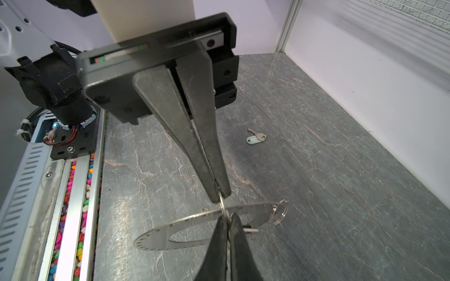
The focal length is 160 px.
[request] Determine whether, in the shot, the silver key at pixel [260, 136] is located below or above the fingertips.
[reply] Above.
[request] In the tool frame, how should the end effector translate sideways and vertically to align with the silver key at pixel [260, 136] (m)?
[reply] Right by 0.091 m and down by 0.102 m.
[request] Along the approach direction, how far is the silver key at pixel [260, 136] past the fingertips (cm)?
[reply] Approximately 30.7 cm.
